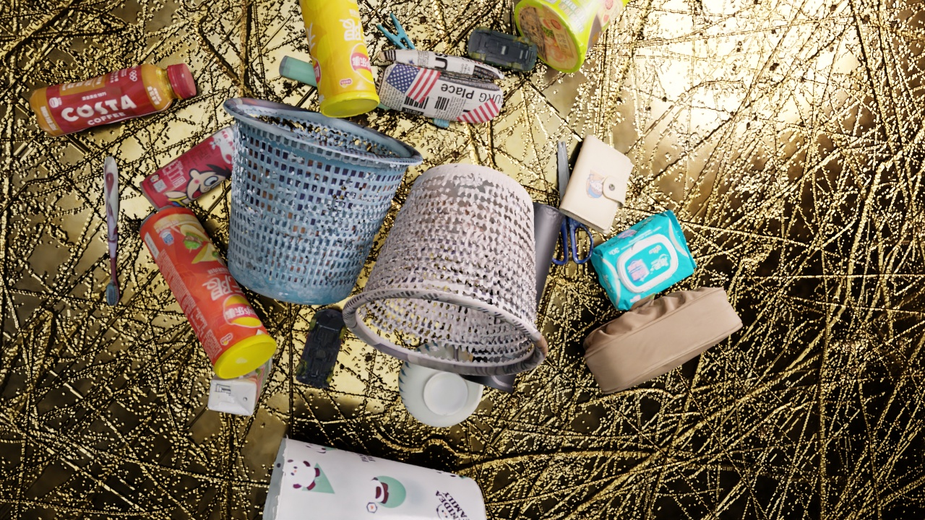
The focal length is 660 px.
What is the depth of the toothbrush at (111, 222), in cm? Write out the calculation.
Opposite edges: (111, 156), (113, 306)
Real size parallel to the image plane ~ 18.6 cm
Size in pixels = sqrt((113 - 111)**2 + (306 - 156)**2) = 150 px
Distance from the camera = focal length * real size / size in pixels = 660 * 18.6 / 150 = 81.8 cm
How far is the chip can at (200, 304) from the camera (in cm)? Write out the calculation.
Opposite edges: (164, 209), (253, 371)
Real size parallel to the image plane ~ 21.6 cm
Size in pixels = sqrt((253 - 164)**2 + (371 - 209)**2) = 185 px
Distance from the camera = focal length * real size / size in pixels = 660 * 21.6 / 185 = 77.1 cm
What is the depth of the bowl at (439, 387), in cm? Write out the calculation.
Opposite edges: (420, 346), (475, 410)
Real size parallel to the image plane ~ 11.3 cm
Size in pixels = sqrt((475 - 420)**2 + (410 - 346)**2) = 84 px
Distance from the camera = focal length * real size / size in pixels = 660 * 11.3 / 84 = 88.8 cm
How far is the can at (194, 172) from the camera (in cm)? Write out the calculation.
Opposite edges: (146, 198), (236, 139)
Real size parallel to the image plane ~ 13.2 cm
Size in pixels = sqrt((236 - 146)**2 + (198 - 139)**2) = 108 px
Distance from the camera = focal length * real size / size in pixels = 660 * 13.2 / 108 = 80.7 cm
